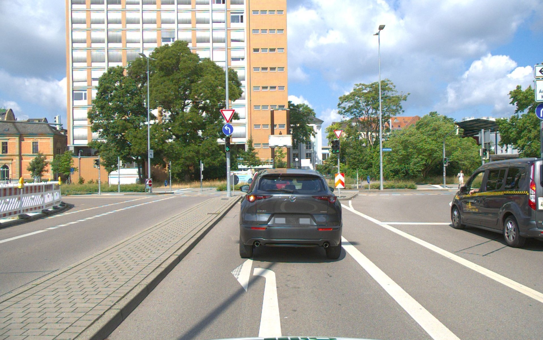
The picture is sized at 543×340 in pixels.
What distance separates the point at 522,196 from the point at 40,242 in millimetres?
10381

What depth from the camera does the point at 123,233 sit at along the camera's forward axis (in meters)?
11.2

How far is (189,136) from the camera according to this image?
211 feet

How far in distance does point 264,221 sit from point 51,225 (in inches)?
368

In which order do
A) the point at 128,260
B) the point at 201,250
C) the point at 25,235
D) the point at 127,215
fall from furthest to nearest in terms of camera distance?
the point at 127,215 → the point at 25,235 → the point at 201,250 → the point at 128,260

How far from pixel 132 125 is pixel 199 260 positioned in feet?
191

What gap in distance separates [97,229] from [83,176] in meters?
70.8

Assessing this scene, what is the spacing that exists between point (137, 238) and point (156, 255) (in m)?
2.06

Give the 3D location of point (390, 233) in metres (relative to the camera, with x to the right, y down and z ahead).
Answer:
(2.87, 1.57, 11.38)

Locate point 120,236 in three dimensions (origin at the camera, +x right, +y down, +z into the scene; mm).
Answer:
(-3604, 1531, 10569)

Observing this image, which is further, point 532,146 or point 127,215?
point 532,146

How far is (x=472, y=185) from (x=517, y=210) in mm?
3213

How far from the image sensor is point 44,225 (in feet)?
45.4

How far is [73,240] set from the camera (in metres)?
10.2

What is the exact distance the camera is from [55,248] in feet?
30.3

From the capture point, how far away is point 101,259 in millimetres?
7184

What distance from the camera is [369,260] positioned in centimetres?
791

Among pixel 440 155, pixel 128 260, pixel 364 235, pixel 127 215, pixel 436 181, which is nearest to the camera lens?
pixel 128 260

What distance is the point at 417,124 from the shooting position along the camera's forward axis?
5681 cm

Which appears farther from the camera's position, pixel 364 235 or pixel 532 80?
pixel 532 80

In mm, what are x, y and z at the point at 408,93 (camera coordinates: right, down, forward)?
(22982, -12144, 79170)

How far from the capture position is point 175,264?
23.2ft

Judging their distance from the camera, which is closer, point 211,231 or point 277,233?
point 277,233
